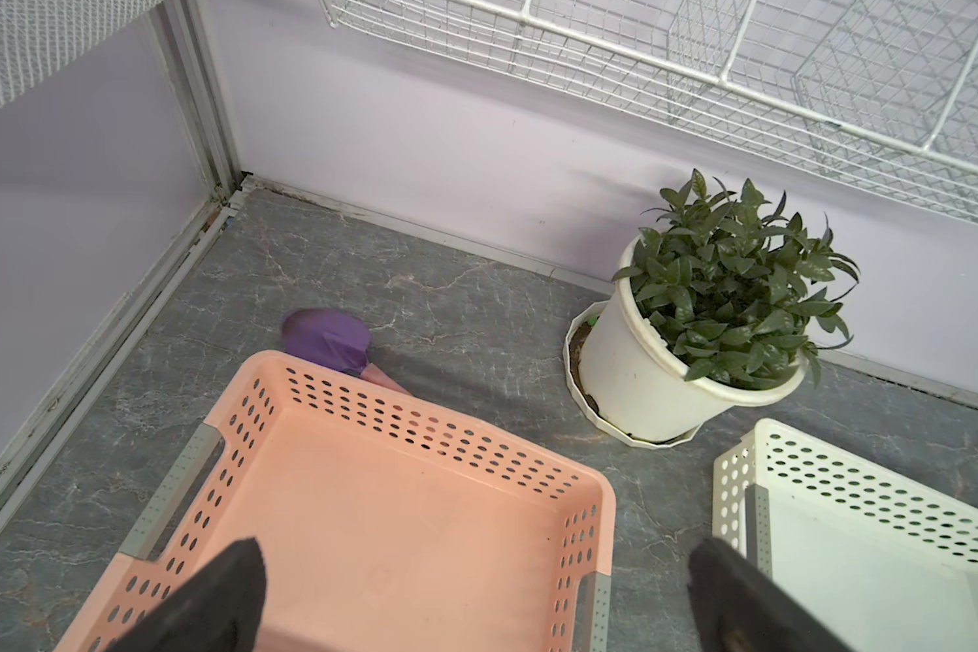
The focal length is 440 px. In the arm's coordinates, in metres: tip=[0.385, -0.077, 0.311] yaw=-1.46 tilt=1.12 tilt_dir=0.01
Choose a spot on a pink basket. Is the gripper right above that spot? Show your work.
Pink basket: at (412, 420)
Where the gripper would land: (386, 638)
Offset right in the picture ~ 0.003 m
Offset up in the picture ~ 0.137 m
Picture right, in the arm's axes = (cos(yaw), sin(yaw)) = (cos(-1.46), sin(-1.46)) = (0.111, -0.994)
Picture up, in the arm's axes = (-sin(yaw), cos(yaw)) = (0.994, 0.111)
Move = offset right * picture right + offset up * picture up = 0.003 * (0.111, -0.994) + 0.137 * (0.994, 0.111) = (0.137, 0.012) m
Target = tip + move = (0.385, -0.077) + (0.137, 0.012) = (0.522, -0.065) m
Distance to move = sqrt(0.137**2 + 0.012**2) = 0.138 m
Lined up (within 0.02 m)? 0.138 >= 0.02, so no
